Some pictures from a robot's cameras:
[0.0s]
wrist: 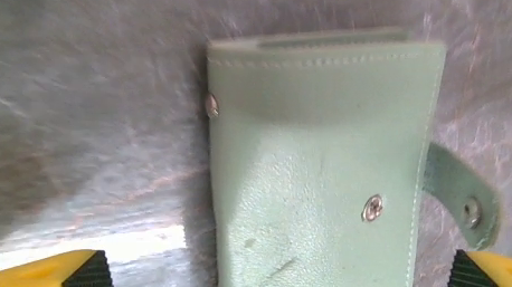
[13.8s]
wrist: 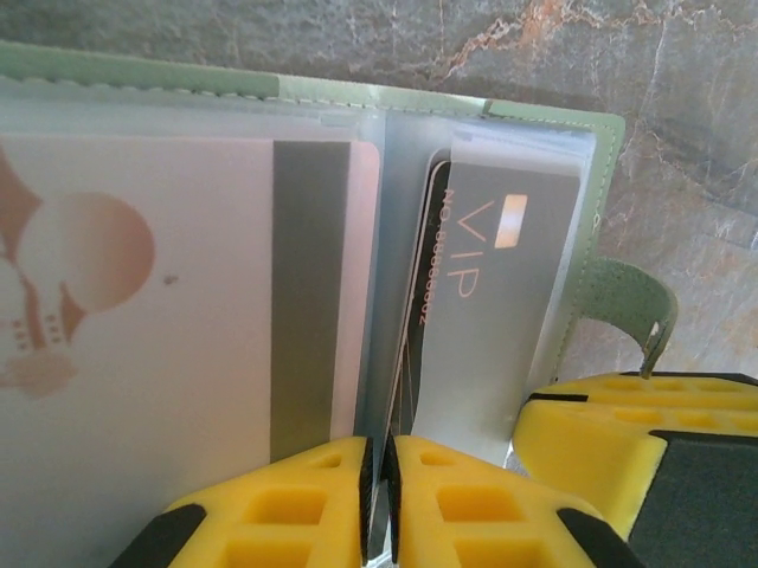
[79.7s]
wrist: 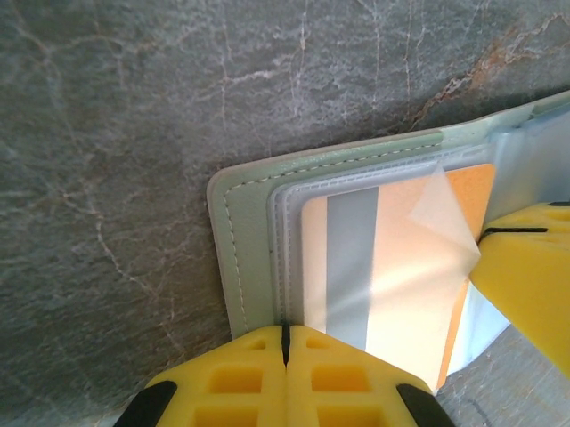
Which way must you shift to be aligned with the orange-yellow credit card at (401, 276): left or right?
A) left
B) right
B
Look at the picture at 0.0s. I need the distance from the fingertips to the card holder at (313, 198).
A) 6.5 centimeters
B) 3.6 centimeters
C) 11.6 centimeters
B
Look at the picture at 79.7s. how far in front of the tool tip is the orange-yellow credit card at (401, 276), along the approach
1.1 centimeters
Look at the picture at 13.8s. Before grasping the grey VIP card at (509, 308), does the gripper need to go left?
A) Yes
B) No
B
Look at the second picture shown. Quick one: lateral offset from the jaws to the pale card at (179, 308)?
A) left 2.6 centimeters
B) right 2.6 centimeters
A
